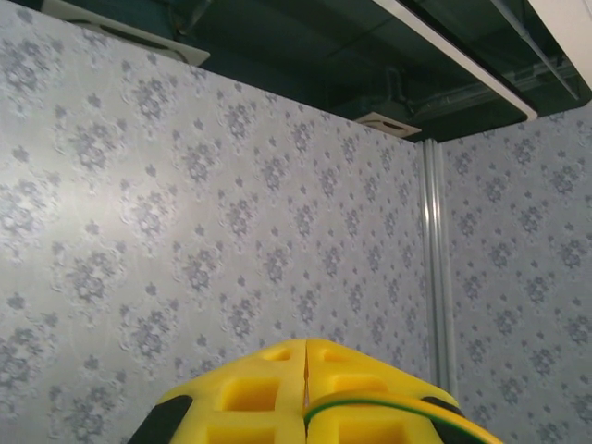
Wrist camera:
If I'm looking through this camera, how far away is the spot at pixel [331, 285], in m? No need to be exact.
0.58 metres.
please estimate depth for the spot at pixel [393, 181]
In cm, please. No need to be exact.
73 centimetres.
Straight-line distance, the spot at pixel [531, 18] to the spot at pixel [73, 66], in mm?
3013 millimetres.
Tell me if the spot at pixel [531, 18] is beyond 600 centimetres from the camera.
No.
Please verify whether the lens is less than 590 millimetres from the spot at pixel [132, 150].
Yes.
